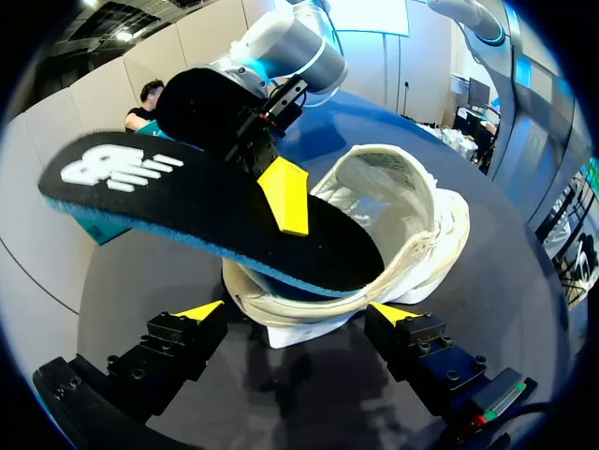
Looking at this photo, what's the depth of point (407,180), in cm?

11.1 centimetres

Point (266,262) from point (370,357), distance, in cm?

15.6 centimetres

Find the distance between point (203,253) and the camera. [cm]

25.7 centimetres

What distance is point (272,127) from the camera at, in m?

0.132 metres

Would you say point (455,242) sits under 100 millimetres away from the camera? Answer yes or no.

No

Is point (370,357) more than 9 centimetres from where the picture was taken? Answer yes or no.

Yes

